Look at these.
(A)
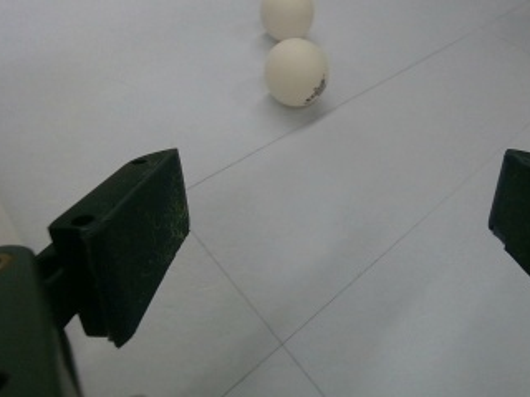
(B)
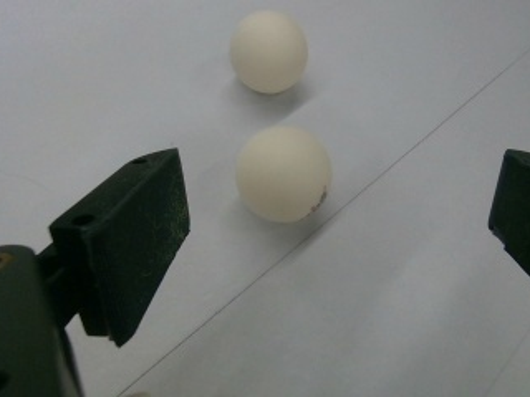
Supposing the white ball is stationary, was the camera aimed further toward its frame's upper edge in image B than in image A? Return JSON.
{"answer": "yes"}
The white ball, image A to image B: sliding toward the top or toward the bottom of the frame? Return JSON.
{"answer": "toward the bottom"}
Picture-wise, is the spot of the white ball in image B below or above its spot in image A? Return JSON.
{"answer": "below"}
